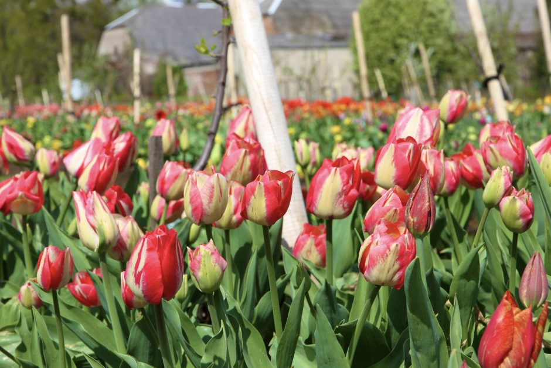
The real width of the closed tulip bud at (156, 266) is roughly 4.6 cm.
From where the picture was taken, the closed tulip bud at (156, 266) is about 77.1 cm away.
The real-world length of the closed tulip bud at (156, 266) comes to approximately 6.5 cm.
